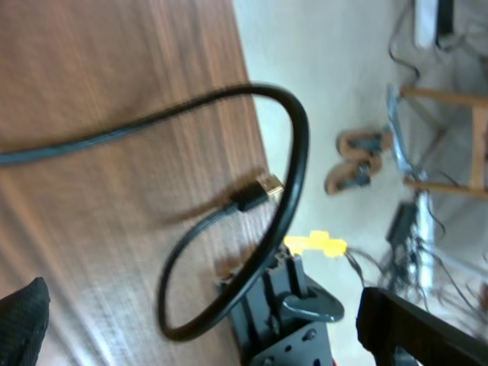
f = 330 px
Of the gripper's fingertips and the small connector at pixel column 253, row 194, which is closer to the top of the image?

The small connector at pixel column 253, row 194

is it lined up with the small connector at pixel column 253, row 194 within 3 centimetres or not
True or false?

False

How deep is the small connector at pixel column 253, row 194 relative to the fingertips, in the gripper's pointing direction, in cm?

Approx. 12.5 centimetres

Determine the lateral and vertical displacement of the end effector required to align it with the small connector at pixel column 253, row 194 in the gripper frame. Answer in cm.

Right by 2.9 centimetres / down by 2.8 centimetres

